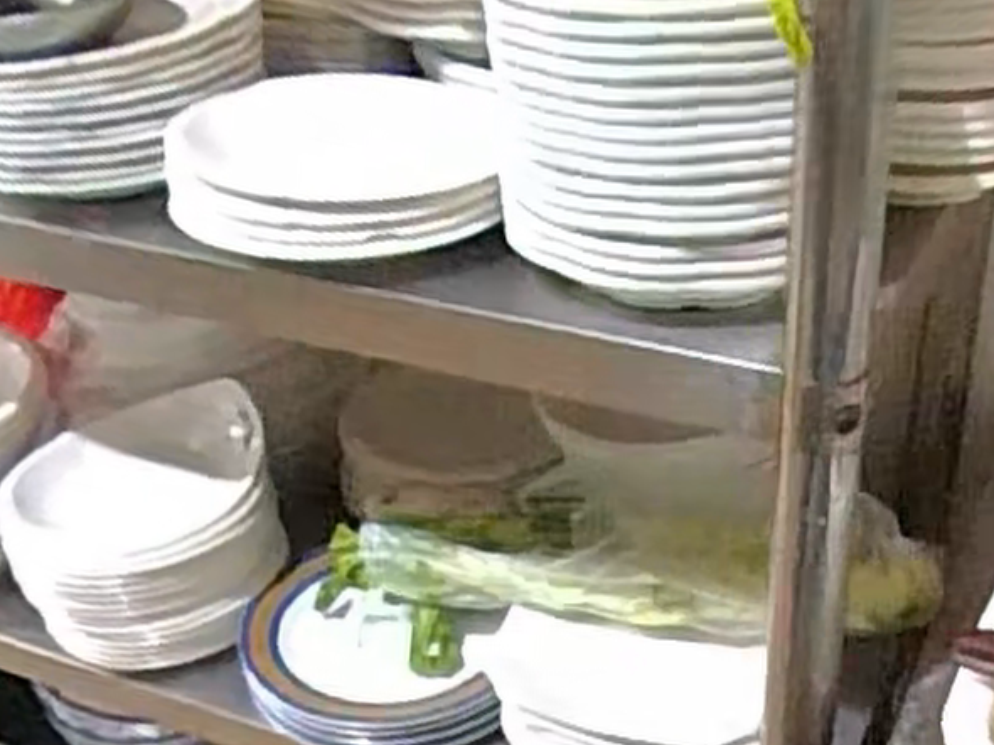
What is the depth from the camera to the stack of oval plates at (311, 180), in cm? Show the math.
Opposite edges: (163, 167), (499, 167)
Physical size across the line of sight ~ 20.5 cm
Size in pixels = 499 - 163 = 336 px
Focal length ~ 1320 px
Depth = focal length * physical size / size in pixels = 1320 * 20.5 / 336 = 80.5 cm
